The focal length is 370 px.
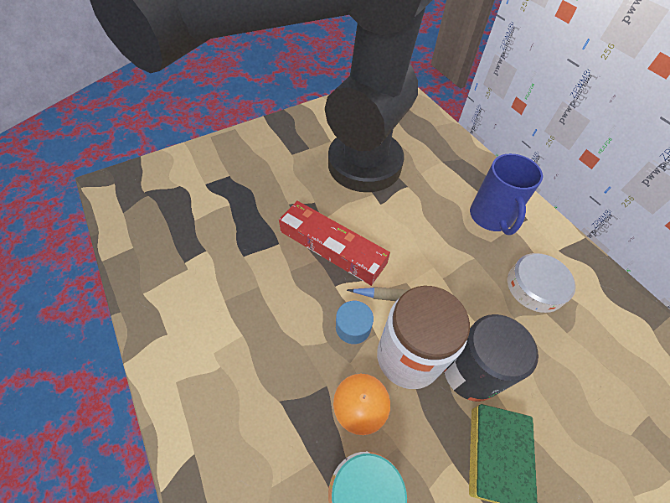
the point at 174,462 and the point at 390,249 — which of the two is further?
the point at 390,249

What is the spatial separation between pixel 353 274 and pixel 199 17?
0.38 m

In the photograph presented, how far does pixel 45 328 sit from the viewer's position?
4.400 feet

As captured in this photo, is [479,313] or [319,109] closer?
[479,313]

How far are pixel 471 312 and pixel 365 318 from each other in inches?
6.42

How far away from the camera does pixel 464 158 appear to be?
71.0 cm

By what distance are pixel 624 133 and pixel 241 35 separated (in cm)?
241.4

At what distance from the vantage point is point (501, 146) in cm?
105.6

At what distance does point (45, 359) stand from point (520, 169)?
61.27 inches

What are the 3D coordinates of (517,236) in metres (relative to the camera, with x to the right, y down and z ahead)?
(0.301, -0.024, 0.611)

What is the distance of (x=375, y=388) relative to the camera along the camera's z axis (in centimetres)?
41.9

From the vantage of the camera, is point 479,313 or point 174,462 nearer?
point 174,462

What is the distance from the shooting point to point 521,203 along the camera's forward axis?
53.4cm

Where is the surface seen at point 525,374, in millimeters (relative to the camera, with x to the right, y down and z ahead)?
(196, 127, 381)

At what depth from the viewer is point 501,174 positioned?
60.4cm

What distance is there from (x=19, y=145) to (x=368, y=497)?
2.35 metres

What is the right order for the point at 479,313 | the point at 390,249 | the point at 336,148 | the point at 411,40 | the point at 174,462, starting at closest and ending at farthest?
the point at 174,462
the point at 411,40
the point at 479,313
the point at 390,249
the point at 336,148

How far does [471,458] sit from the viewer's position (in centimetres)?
42.6

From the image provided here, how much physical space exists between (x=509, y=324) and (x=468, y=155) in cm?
41.0

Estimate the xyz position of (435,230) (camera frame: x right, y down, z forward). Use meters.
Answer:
(0.167, -0.034, 0.614)

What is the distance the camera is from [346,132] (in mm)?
577

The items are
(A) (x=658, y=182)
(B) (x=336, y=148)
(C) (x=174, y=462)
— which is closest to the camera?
(C) (x=174, y=462)

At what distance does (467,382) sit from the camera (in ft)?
1.41
